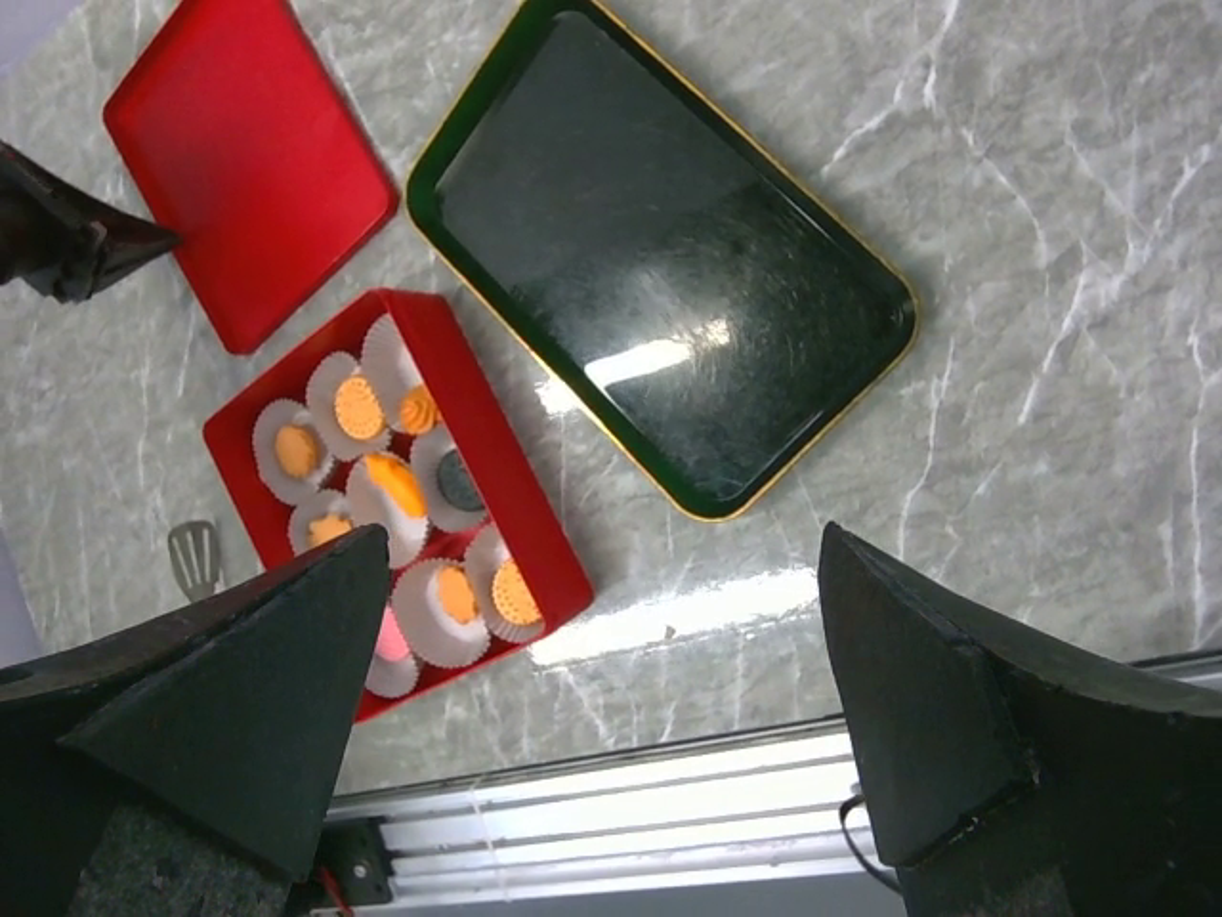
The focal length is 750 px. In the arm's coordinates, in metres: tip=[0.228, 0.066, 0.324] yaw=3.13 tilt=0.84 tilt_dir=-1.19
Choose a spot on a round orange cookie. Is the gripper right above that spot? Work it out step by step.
Round orange cookie: pixel (510, 597)
Going straight down, the gripper lands at: (828, 431)
Gap right in the image ≈ -0.207 m
Gap up in the image ≈ -0.120 m
Image right, in the arm's axes = (cos(yaw), sin(yaw)) = (cos(3.13), sin(3.13)) = (-1.000, 0.012)
Image up, in the arm's axes = (-sin(yaw), cos(yaw)) = (-0.012, -1.000)
Move = gap right × image right + gap up × image up = -0.207 × (-1.000, 0.012) + (-0.120) × (-0.012, -1.000) = (0.208, 0.118) m
New position = tip + move = (0.228, 0.066) + (0.208, 0.118) = (0.436, 0.184) m
Distance to move = √(0.208² + 0.118²) = 0.239 m
Lined up (within 0.02 m)? 0.239 ≥ 0.02, so no
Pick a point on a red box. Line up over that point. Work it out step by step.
Red box: pixel (516, 501)
Going straight down, the gripper lands at: (828, 431)
Gap right in the image ≈ -0.190 m
Gap up in the image ≈ -0.050 m
Image right, in the arm's axes = (cos(yaw), sin(yaw)) = (cos(3.13), sin(3.13)) = (-1.000, 0.012)
Image up, in the arm's axes = (-sin(yaw), cos(yaw)) = (-0.012, -1.000)
Move = gap right × image right + gap up × image up = -0.190 × (-1.000, 0.012) + (-0.050) × (-0.012, -1.000) = (0.191, 0.048) m
New position = tip + move = (0.228, 0.066) + (0.191, 0.048) = (0.419, 0.114) m
Distance to move = √(0.191² + 0.048²) = 0.197 m
Lined up already (within 0.02 m)? 0.197 ≥ 0.02, so no
